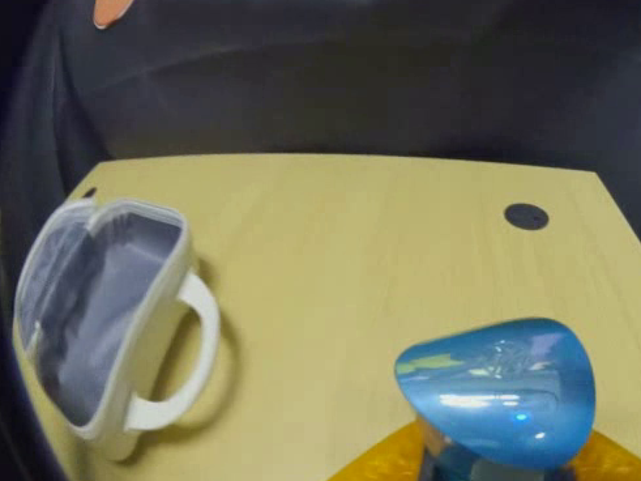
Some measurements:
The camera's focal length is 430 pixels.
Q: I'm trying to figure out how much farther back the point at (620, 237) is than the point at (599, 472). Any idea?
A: 35.8 centimeters
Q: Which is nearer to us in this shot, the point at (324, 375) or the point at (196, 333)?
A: The point at (324, 375)
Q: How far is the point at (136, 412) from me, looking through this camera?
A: 28.8 centimeters
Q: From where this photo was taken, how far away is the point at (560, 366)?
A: 7.7 centimeters
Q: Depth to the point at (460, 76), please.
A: 53.6 centimeters
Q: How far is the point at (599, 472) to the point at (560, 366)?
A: 4.1 centimeters
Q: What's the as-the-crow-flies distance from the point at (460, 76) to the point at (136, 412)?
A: 57.9 centimeters
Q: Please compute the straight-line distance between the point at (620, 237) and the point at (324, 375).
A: 40.4 centimeters
